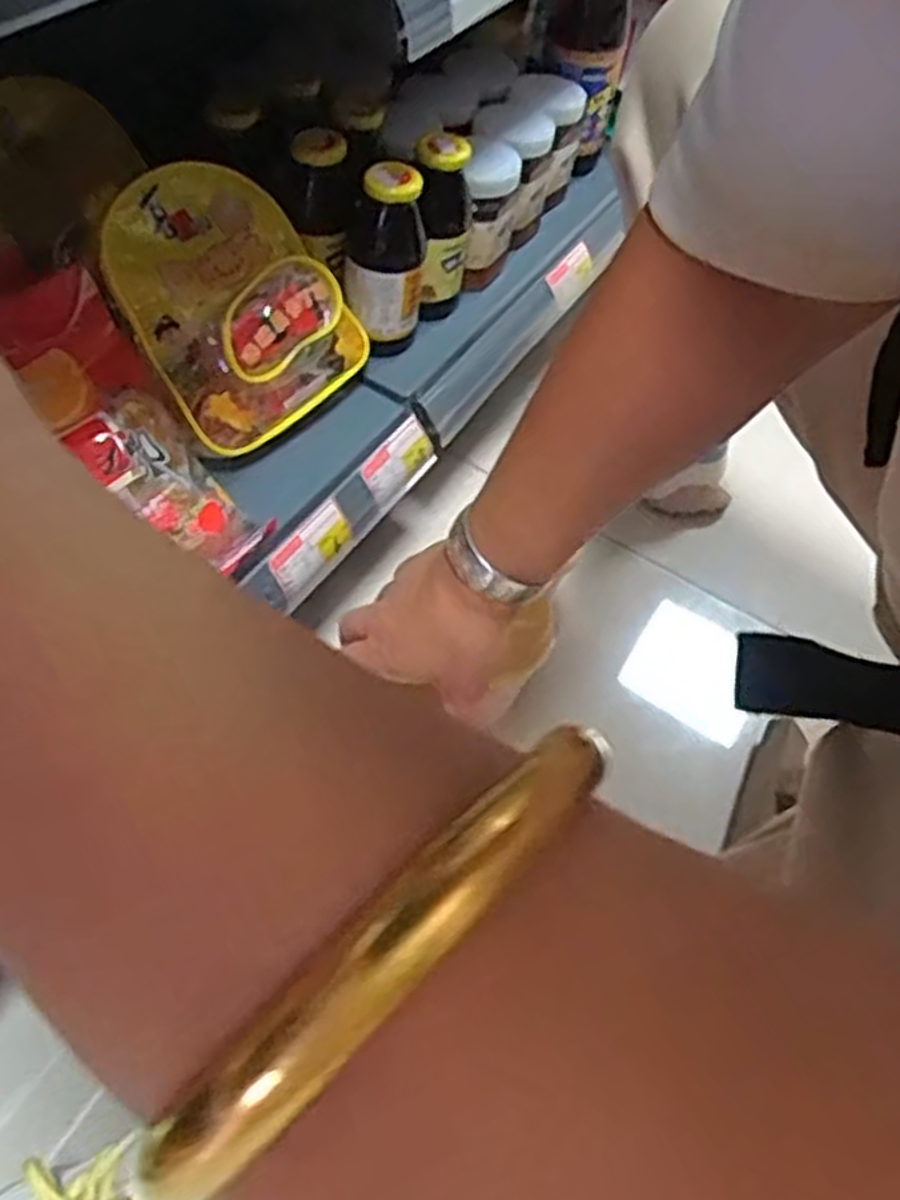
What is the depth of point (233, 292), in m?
0.61
